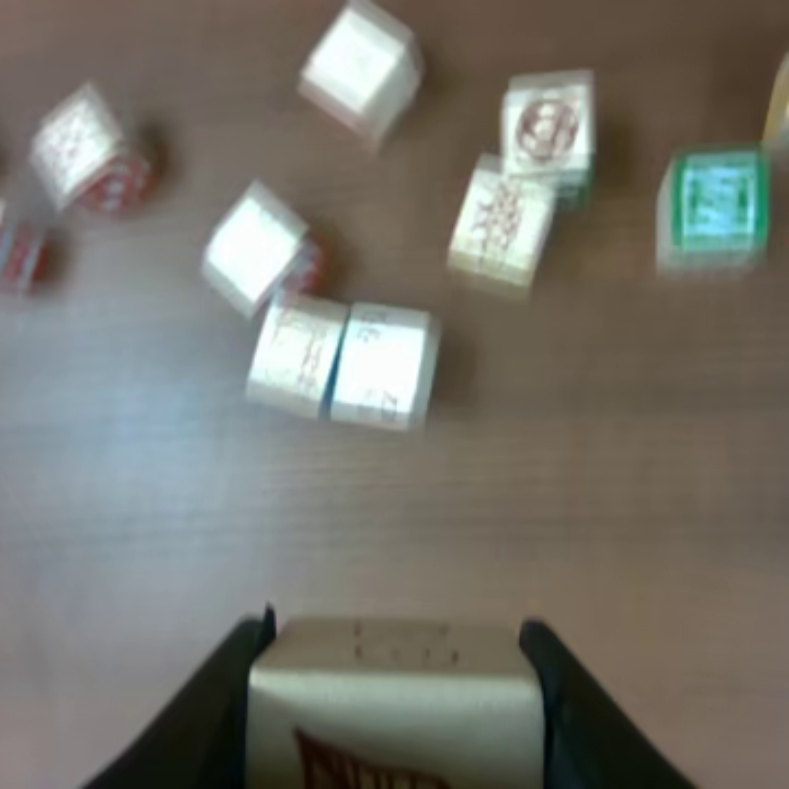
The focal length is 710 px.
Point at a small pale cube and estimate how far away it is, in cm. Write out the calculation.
Pixel: (303, 327)
Edges: (260, 342), (334, 363)
Apparent span = sqrt((334 - 260)^2 + (363 - 342)^2) = 77 px
Actual span: about 3.0 cm
Distance = focal length * actual span / apparent span = 710 * 3.0 / 77 = 27.7 cm
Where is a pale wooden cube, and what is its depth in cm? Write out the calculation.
Pixel: (391, 332)
Edges: (340, 359), (433, 375)
Apparent span = sqrt((433 - 340)^2 + (375 - 359)^2) = 94 px
Actual span: about 3.4 cm
Distance = focal length * actual span / apparent span = 710 * 3.4 / 94 = 25.7 cm
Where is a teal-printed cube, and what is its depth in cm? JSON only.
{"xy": [713, 209], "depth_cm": 23.6}
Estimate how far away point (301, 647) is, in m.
0.082
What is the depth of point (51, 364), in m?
0.321
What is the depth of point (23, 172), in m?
0.331
